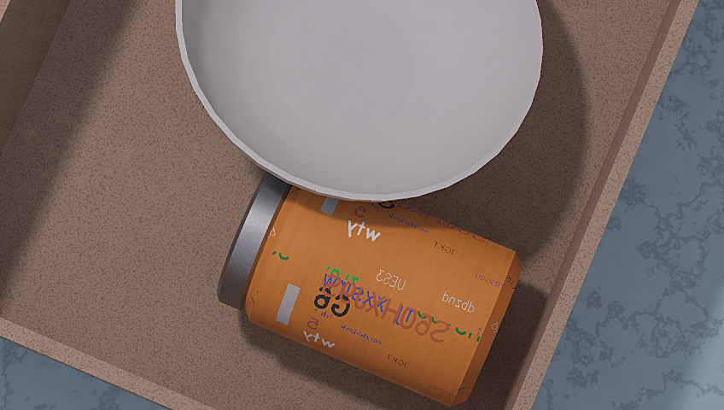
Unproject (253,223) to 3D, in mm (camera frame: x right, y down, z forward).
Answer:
(-51, 9, 1027)

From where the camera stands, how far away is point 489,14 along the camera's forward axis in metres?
1.084

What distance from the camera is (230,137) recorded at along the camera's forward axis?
39.56 inches

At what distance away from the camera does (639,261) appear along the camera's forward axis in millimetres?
1107

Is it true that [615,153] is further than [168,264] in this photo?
No

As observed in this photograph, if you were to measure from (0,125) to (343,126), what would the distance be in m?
0.172

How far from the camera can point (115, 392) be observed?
1.098 metres

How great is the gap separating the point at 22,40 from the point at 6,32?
0.037 m

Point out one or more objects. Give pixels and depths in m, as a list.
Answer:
- jar (371,285): 1.020 m

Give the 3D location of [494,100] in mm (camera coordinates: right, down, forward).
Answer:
(65, -51, 1067)

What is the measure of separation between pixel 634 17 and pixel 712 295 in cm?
14.8

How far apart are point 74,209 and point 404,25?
0.192m

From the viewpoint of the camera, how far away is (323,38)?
1.086 m

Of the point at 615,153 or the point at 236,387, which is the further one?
the point at 236,387

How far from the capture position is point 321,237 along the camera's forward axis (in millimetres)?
1023

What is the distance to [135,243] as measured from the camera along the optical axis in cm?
110.5

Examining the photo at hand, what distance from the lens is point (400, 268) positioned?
3.351 ft
